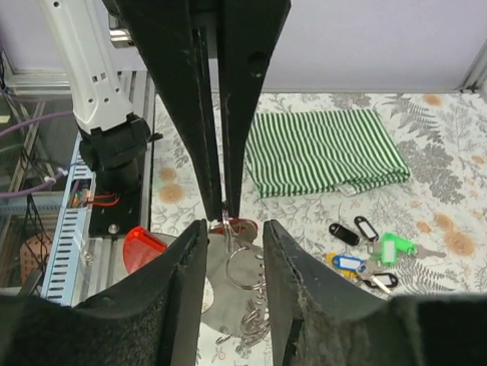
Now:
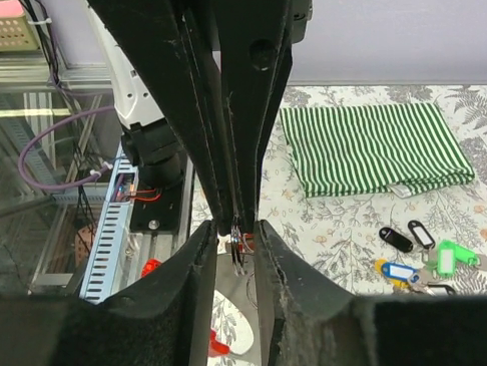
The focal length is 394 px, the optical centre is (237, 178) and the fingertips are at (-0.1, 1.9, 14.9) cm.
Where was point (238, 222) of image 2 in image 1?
[226, 206]
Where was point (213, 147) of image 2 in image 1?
[209, 142]
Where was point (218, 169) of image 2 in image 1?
[211, 161]
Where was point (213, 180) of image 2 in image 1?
[208, 170]
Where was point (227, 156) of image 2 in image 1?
[219, 150]
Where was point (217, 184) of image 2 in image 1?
[210, 173]
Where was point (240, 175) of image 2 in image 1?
[231, 167]
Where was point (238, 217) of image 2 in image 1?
[227, 202]
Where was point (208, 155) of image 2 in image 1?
[205, 148]
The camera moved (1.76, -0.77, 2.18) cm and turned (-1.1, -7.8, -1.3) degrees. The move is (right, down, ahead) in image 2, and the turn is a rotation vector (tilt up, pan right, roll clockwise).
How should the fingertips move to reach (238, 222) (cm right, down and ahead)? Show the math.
Same point in image 1: (226, 206)
Lens distortion: small
Without the rotation = (226, 206) rotated by (1.1, 7.8, 1.3) degrees = (279, 199)
Parallax in x = 279 - 238 = 41 px
Pixels from centre = 279 - 237 = 42 px
Depth = (focal length * move right - pixels from centre * move ahead) / parallax = (394 * 1.76 - 42 * 2.18) / 41 = (693.44 - 91.56) / 41 = 601.88 / 41 = 14.7 cm
Right of the camera = (x - centre x) * depth / focal length = (238 - 237) * 14.7 / 394 = 0.0 cm
Down from the camera = (y - centre y) * depth / focal length = (222 - 178) * 14.7 / 394 = 1.6 cm
From the fingertips = (right, down, depth) - fingertips = (0.0, 1.6, 14.7) - (-0.1, 1.9, 14.9) = (0.1, -0.3, -0.2) cm
Between the fingers? yes
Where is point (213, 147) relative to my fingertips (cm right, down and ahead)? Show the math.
Same point in image 1: (209, 142)
Lens distortion: small
Without the rotation = (209, 142) rotated by (1.1, 7.8, 1.3) degrees = (264, 134)
Parallax in x = 264 - 213 = 51 px
Pixels from centre = 264 - 237 = 27 px
Depth = (focal length * move right - pixels from centre * move ahead) / parallax = (394 * 1.76 - 27 * 2.18) / 51 = (693.44 - 58.86) / 51 = 634.58 / 51 = 12.4 cm
Right of the camera = (x - centre x) * depth / focal length = (213 - 237) * 12.4 / 394 = -0.8 cm
Down from the camera = (y - centre y) * depth / focal length = (147 - 178) * 12.4 / 394 = -1.0 cm
From the fingertips = (right, down, depth) - fingertips = (-0.8, -1.0, 12.4) - (-0.1, 1.9, 14.9) = (-0.7, -2.9, -2.5) cm
Between the fingers? no
